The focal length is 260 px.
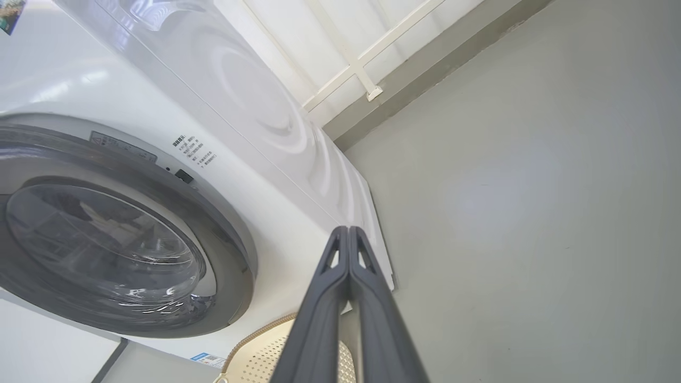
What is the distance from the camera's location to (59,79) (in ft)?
0.85

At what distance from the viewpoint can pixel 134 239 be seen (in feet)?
1.42

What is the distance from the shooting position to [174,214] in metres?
0.32

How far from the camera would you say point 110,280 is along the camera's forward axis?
48.9 cm

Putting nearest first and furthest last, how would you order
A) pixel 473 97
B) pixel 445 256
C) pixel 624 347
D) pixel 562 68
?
1. pixel 624 347
2. pixel 445 256
3. pixel 562 68
4. pixel 473 97

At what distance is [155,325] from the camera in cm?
48.3

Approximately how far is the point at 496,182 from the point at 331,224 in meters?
0.36

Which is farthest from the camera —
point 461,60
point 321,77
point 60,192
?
point 321,77

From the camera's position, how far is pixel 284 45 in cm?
94.4

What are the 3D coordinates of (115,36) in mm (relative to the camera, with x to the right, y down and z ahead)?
(-237, -161, 259)

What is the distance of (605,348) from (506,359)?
11.3 centimetres

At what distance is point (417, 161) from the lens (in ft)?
2.44

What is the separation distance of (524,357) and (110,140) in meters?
0.58

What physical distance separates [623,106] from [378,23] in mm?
770

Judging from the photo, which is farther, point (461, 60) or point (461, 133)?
point (461, 60)

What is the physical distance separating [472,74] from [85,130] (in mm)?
951

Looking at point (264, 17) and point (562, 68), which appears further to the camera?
point (264, 17)

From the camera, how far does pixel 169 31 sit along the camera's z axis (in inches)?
13.48

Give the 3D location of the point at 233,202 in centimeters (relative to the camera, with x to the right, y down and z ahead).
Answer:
(-15.0, 1.8, 36.1)

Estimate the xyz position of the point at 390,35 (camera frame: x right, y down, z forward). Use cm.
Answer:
(18.0, -55.8, 92.4)

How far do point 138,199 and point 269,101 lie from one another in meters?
0.28

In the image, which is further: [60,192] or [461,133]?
[461,133]

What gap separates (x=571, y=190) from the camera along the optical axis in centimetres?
42.4
